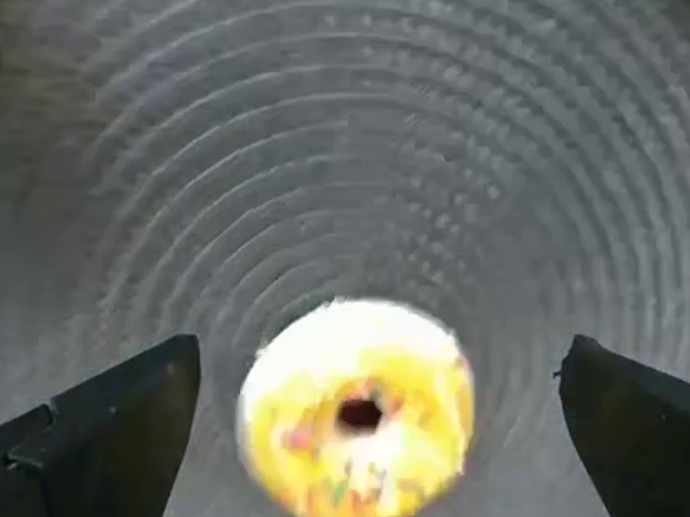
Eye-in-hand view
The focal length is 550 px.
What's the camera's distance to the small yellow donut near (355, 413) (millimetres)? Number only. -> 97
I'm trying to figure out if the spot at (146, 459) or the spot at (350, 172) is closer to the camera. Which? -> spot at (146, 459)
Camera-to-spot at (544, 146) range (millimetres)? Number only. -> 116
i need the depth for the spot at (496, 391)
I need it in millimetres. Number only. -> 131
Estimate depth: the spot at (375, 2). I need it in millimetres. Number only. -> 103
